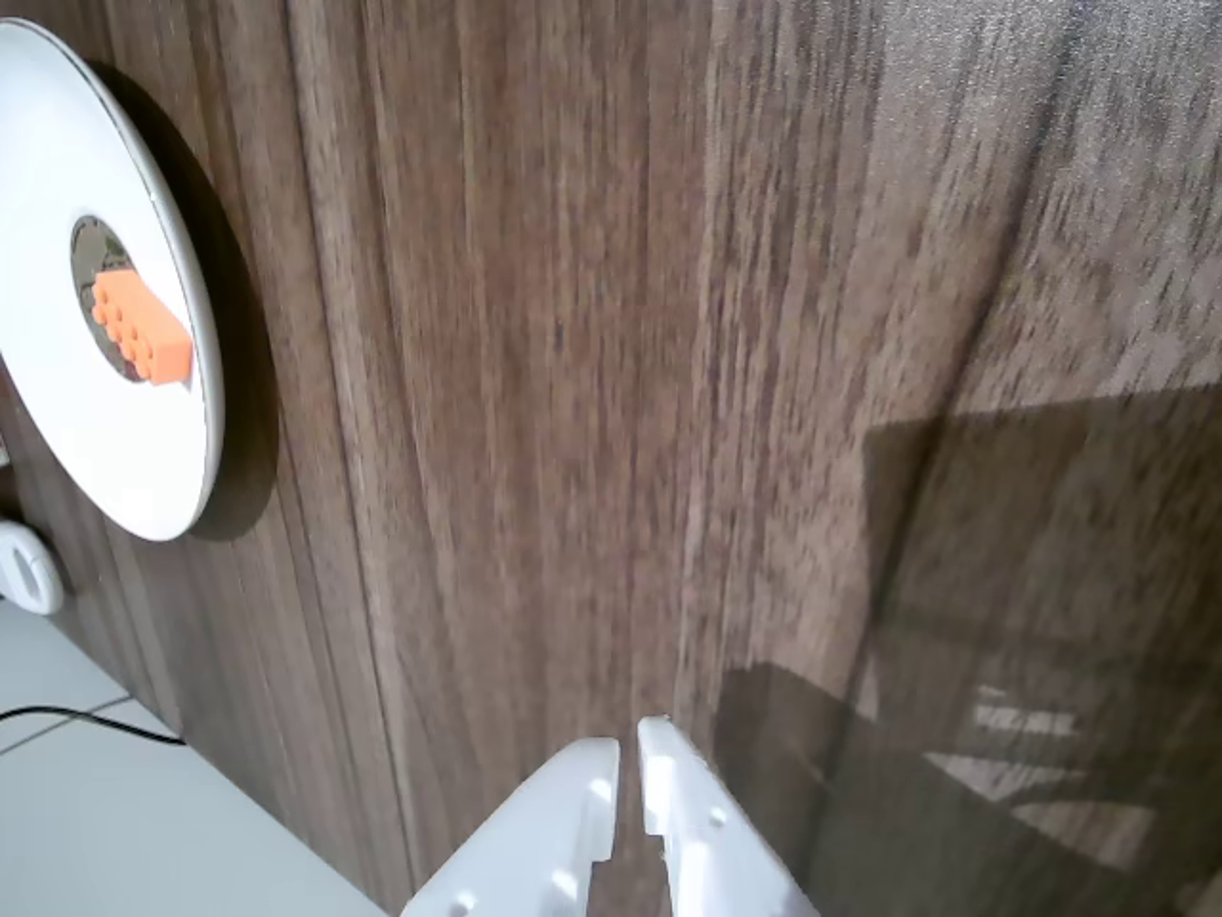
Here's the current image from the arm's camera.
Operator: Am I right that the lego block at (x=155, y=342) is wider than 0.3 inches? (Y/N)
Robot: Y
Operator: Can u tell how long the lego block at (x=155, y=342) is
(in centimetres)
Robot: roughly 4.4 centimetres
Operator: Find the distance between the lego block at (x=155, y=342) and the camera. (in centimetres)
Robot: roughly 20.4 centimetres
